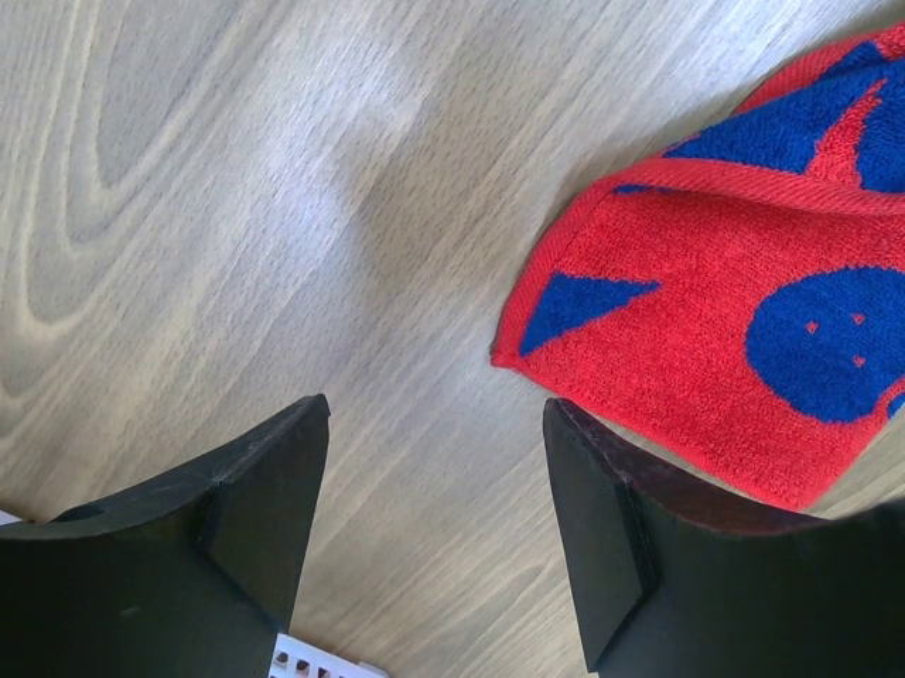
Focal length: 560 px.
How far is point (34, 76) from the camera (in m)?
0.15
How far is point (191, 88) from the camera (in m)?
0.16
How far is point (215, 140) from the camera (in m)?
0.16
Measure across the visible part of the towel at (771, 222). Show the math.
True size ≈ 12.8 cm
Edge pixels: (658, 443), (867, 37)
Size in pixels = √((867 - 658)² + (443 - 37)²) = 457 px
